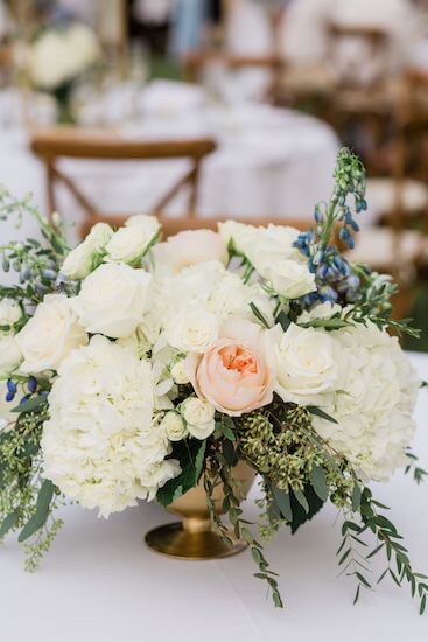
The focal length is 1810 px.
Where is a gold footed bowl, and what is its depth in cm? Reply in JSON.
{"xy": [198, 523], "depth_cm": 190.7}
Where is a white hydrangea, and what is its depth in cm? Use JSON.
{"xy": [105, 428], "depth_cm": 174.5}
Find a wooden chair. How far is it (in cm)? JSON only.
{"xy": [117, 152], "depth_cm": 381.7}
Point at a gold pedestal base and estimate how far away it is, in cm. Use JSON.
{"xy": [190, 542], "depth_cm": 191.5}
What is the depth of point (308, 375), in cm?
175.0
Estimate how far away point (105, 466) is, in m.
1.750
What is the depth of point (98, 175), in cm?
408.4
